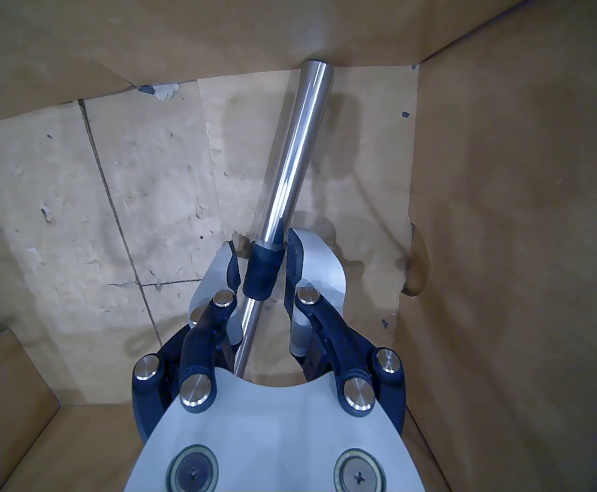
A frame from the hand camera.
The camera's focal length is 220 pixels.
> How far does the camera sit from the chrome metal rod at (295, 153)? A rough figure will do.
12 cm
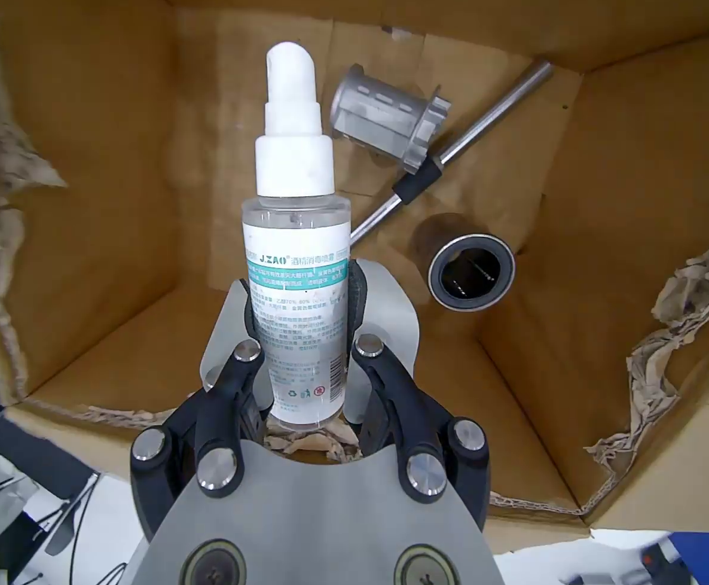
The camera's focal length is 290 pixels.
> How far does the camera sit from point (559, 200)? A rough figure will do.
20 cm
